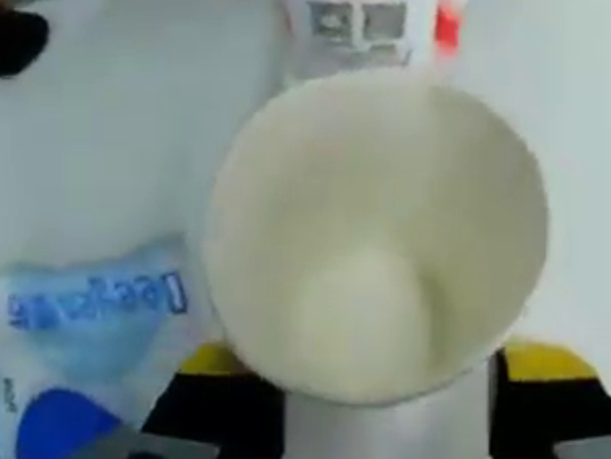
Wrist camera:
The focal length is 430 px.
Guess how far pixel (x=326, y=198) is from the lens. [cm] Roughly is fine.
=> 11
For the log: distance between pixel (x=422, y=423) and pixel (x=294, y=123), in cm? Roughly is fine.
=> 10
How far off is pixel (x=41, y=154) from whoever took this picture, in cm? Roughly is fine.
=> 21
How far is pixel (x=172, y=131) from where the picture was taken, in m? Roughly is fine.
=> 0.21
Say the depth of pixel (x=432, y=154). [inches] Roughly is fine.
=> 4
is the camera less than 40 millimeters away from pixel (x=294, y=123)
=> No
